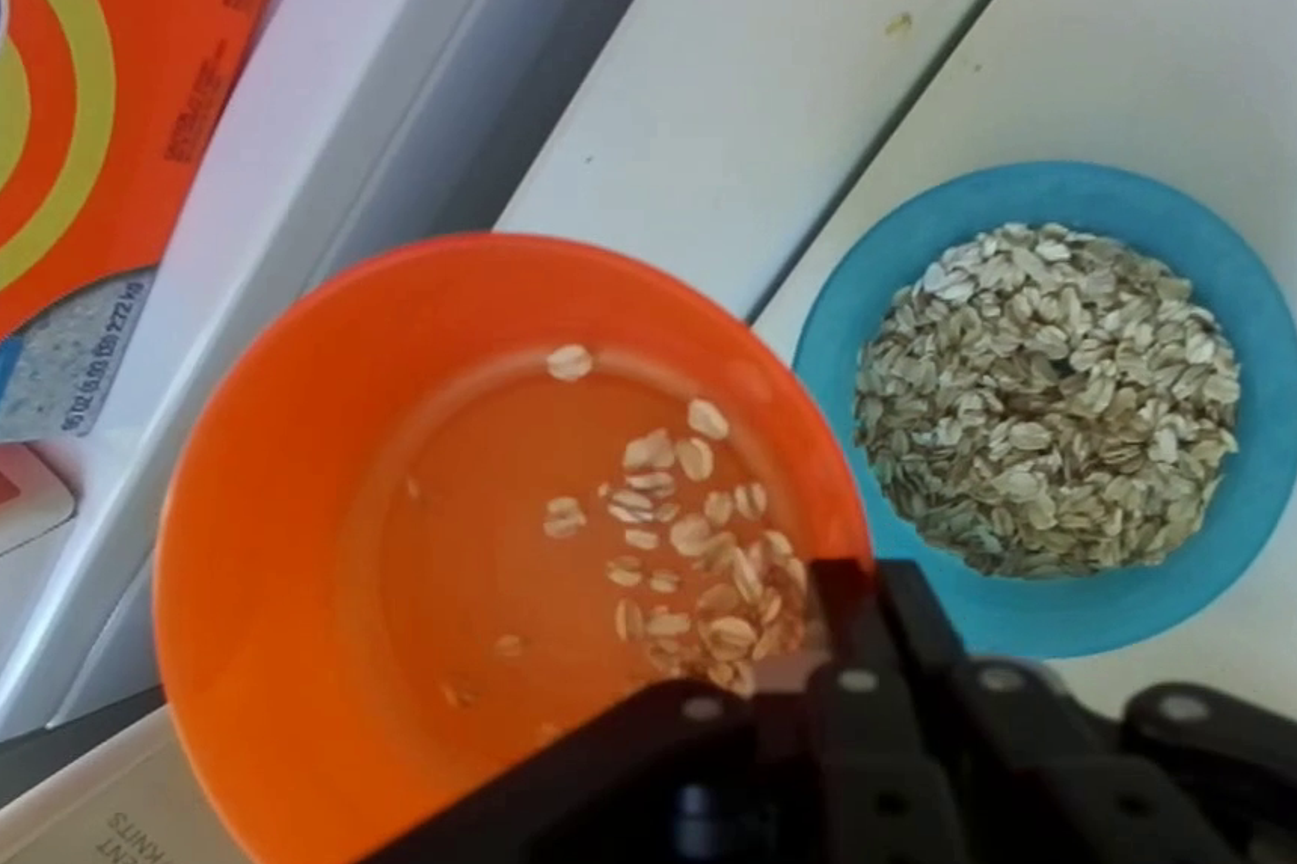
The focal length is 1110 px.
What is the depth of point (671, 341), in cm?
17.7
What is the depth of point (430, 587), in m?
0.206
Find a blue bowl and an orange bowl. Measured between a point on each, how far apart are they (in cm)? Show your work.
Blue bowl: at (1261, 465), depth ~ 26.6 cm
Orange bowl: at (287, 557), depth ~ 19.7 cm
Offset across the image ~ 21.2 cm
Depth offset = 26.6 - 19.7 = 6.9 cm
Total distance = sqrt(offset across the image**2 + depth offset**2) = sqrt(21.2**2 + 6.9**2) = 22.3 cm
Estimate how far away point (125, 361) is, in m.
0.405
